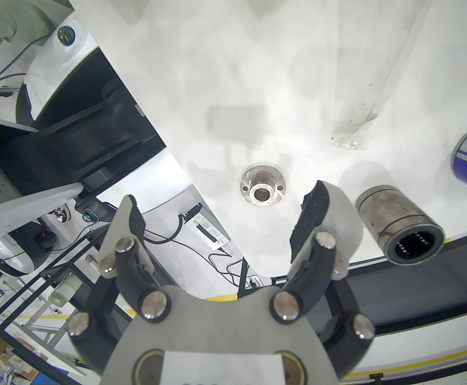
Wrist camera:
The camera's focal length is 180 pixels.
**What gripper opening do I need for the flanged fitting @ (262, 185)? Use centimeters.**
roughly 5.7 cm

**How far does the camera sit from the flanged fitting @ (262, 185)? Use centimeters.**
Around 20.2 cm.

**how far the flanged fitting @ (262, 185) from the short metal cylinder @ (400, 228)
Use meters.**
Looks like 0.132 m.

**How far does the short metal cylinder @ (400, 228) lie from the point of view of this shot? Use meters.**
It's roughly 0.139 m from the lens.

